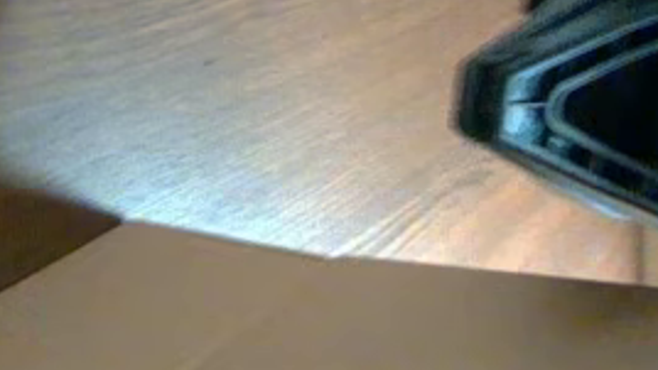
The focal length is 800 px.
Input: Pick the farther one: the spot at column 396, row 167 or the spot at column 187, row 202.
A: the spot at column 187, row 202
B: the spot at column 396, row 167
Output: B
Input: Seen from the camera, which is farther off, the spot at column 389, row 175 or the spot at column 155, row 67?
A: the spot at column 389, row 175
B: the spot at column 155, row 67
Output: A
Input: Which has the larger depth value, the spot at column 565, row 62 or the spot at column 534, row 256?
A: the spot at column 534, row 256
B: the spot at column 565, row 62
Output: A
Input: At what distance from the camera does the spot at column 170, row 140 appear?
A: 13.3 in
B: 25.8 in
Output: A
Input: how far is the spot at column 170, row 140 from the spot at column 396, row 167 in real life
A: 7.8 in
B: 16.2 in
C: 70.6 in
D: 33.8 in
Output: A
